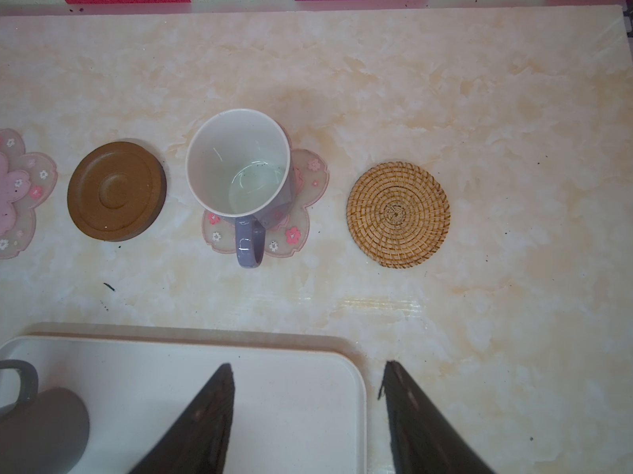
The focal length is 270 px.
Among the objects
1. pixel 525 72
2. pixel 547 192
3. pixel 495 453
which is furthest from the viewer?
pixel 525 72

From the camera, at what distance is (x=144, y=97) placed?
32.2 cm

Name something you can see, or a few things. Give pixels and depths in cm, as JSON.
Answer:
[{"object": "translucent pink flower coaster", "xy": [313, 180], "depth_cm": 30.0}, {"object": "coiled rattan coaster", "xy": [398, 213], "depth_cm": 29.1}, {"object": "lavender mug", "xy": [239, 164], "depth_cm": 28.7}]

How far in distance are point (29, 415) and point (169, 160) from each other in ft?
0.834

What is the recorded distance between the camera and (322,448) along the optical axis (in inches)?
10.06

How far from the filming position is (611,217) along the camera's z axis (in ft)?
0.964

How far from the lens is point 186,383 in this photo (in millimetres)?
265

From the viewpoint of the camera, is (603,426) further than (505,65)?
No

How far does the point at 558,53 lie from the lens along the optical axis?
1.074 feet

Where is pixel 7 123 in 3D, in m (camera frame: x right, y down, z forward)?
(-0.392, -0.135, 0.316)

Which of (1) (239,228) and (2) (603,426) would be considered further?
(2) (603,426)

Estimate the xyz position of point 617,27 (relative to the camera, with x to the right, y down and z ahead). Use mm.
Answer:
(367, -239, 333)

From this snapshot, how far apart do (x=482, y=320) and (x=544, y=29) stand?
342 mm

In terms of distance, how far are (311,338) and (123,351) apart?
0.644ft

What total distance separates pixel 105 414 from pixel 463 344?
36.2 cm

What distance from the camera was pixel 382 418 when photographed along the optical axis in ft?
0.860

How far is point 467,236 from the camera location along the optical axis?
0.954ft

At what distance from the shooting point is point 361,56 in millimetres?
329
